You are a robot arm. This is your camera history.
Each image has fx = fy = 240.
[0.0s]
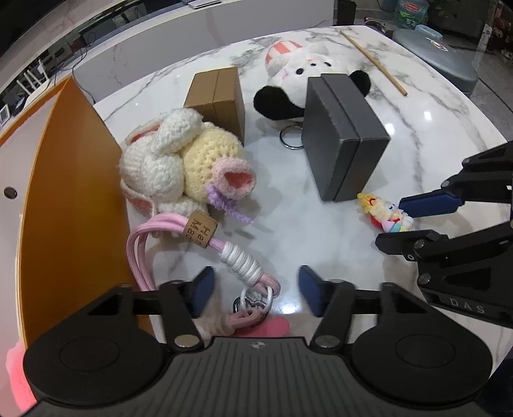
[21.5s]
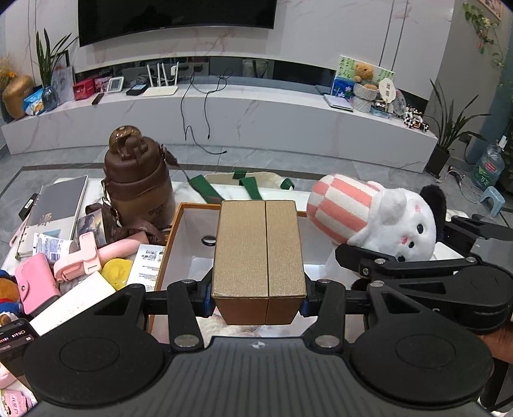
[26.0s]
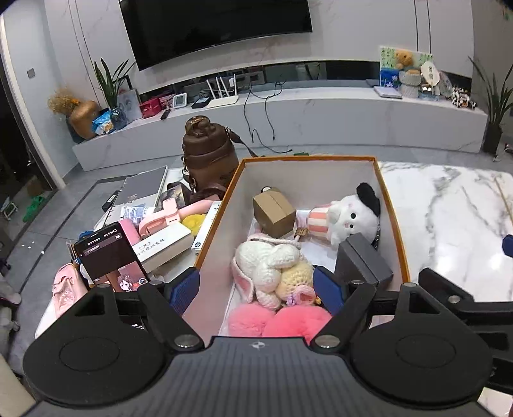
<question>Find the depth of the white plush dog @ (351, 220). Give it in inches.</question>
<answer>From where the picture was taken, the white plush dog @ (351, 220) is about 11.8 inches away.</answer>
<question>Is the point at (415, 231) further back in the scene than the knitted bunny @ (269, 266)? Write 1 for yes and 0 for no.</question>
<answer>1</answer>
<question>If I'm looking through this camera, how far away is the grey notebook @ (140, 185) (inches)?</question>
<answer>From the look of it, the grey notebook @ (140, 185) is 23.5 inches from the camera.</answer>
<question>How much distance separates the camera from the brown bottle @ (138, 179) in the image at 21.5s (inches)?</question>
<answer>From the lens, the brown bottle @ (138, 179) in the image at 21.5s is about 12.0 inches away.</answer>
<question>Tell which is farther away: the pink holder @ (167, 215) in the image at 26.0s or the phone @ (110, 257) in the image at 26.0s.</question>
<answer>Depth comparison of the pink holder @ (167, 215) in the image at 26.0s and the phone @ (110, 257) in the image at 26.0s: the farther is the pink holder.</answer>
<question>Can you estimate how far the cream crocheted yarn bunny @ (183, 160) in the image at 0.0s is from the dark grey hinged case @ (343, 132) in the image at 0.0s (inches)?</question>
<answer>Straight-line distance, the dark grey hinged case @ (343, 132) in the image at 0.0s to the cream crocheted yarn bunny @ (183, 160) in the image at 0.0s: 4.0 inches.</answer>
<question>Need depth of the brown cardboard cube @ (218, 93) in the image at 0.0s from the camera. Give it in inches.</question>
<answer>The brown cardboard cube @ (218, 93) in the image at 0.0s sits 7.0 inches from the camera.</answer>
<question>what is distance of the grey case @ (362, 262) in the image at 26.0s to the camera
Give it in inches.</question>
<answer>Looking through the camera, the grey case @ (362, 262) in the image at 26.0s is about 9.7 inches away.</answer>
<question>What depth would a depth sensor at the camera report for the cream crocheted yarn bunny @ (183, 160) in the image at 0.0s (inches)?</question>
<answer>Measured from the camera, the cream crocheted yarn bunny @ (183, 160) in the image at 0.0s is 5.9 inches away.</answer>
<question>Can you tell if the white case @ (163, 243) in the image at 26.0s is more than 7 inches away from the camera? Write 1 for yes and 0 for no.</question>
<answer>1</answer>
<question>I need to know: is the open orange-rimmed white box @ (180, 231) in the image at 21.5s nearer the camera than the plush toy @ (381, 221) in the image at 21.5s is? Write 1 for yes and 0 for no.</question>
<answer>0</answer>
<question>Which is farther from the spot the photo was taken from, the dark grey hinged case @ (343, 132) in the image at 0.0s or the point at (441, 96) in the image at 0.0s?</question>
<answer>From the camera's viewpoint, the farther of the dark grey hinged case @ (343, 132) in the image at 0.0s and the point at (441, 96) in the image at 0.0s is the point at (441, 96) in the image at 0.0s.</answer>
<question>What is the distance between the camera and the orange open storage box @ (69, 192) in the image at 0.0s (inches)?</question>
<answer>The orange open storage box @ (69, 192) in the image at 0.0s has a depth from the camera of 4.6 inches.</answer>
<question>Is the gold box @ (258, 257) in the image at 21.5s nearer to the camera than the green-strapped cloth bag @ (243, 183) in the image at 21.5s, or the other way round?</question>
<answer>The green-strapped cloth bag @ (243, 183) in the image at 21.5s and the gold box @ (258, 257) in the image at 21.5s differ in depth, and the closer of them is the gold box.</answer>
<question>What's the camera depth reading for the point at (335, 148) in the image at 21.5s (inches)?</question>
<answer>The point at (335, 148) in the image at 21.5s lies at roughly 53.2 inches from the camera.</answer>
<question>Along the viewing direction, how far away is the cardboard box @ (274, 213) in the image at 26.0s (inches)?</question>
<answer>From the lens, the cardboard box @ (274, 213) in the image at 26.0s is about 13.9 inches away.</answer>
